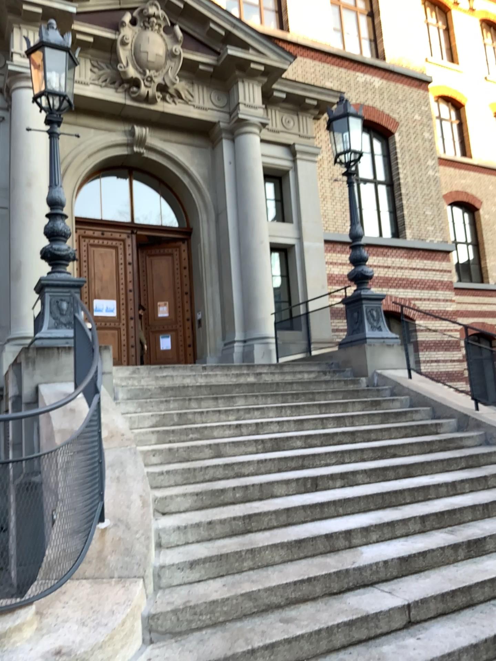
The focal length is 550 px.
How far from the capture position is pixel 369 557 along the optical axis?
354cm

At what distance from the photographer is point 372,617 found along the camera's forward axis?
3.06 meters

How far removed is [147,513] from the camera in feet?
11.4

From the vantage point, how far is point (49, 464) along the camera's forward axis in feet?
8.95

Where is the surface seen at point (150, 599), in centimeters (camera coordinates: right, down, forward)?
(-52, 147, 294)

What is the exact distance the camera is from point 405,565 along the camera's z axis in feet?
11.8

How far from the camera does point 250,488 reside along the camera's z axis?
430 cm

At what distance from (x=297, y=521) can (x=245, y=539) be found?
1.82 feet

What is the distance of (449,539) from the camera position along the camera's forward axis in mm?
3836

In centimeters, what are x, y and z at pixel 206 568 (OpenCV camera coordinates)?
(-24, 148, 333)

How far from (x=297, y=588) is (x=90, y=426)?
155 centimetres

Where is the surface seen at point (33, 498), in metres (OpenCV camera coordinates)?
(-1.04, 0.85, 2.67)

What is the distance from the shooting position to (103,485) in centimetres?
371

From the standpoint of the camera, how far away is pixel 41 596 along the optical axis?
9.03 ft
